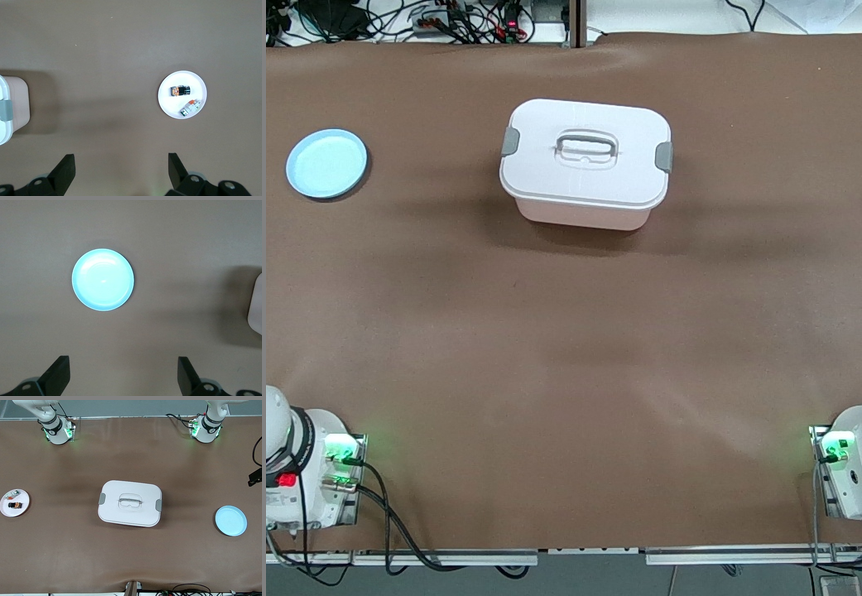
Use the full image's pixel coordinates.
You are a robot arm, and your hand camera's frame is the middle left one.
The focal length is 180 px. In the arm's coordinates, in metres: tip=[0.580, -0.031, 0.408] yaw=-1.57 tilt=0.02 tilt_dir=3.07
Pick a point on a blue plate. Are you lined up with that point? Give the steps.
Blue plate: pixel (102, 279)
Spot straight below the gripper: (132, 303)
Offset right in the image ≈ -0.089 m
Offset up in the image ≈ 0.074 m
Image right, in the arm's axes = (cos(yaw), sin(yaw)) = (cos(-1.57), sin(-1.57)) = (0.001, -1.000)
Image up, in the arm's axes = (-sin(yaw), cos(yaw)) = (1.000, 0.001)
Move = offset right × image right + offset up × image up = -0.089 × (0.001, -1.000) + 0.074 × (1.000, 0.001) = (0.074, 0.089) m
Goal = tip + move = (0.580, -0.031) + (0.074, 0.089) = (0.654, 0.058) m
Distance to move = √(0.074² + 0.089²) = 0.116 m
Lined up (within 0.02 m)? 0.116 ≥ 0.02, so no
